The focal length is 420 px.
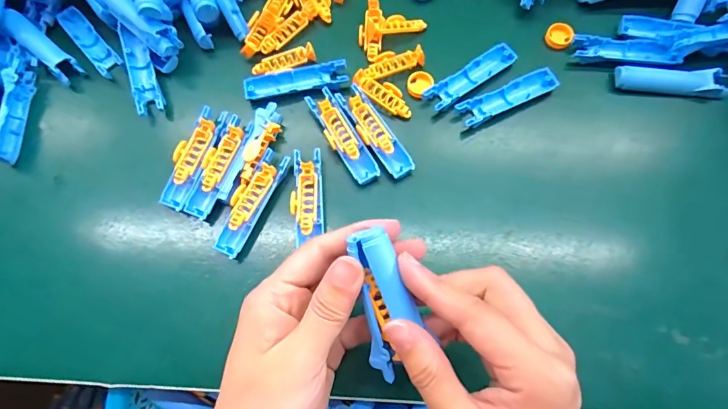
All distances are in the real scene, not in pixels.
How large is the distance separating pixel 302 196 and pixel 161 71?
0.154 m

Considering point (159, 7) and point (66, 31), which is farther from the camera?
point (66, 31)

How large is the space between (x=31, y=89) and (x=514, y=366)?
1.292 ft

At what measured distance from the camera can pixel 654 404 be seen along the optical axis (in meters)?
0.242

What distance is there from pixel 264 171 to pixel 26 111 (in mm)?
203

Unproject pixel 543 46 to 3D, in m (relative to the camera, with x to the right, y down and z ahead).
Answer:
(0.141, -0.124, 0.330)

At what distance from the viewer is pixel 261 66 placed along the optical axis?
32.1 cm

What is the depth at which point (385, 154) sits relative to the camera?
0.953 ft

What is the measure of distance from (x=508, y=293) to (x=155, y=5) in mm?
302

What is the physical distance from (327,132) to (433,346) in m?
0.165

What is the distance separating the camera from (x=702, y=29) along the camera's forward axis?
0.307 meters

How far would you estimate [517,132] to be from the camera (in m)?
0.323

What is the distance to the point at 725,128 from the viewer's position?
30.6cm

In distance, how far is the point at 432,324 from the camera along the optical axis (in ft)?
0.708

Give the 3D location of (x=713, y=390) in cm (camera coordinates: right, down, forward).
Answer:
(20.6, 11.0, 24.8)

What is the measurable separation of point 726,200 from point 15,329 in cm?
53.1

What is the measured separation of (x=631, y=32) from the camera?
322 millimetres

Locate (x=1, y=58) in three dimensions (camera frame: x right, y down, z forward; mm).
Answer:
(-281, -113, 326)

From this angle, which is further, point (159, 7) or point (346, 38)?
point (346, 38)

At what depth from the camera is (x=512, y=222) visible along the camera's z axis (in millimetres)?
327
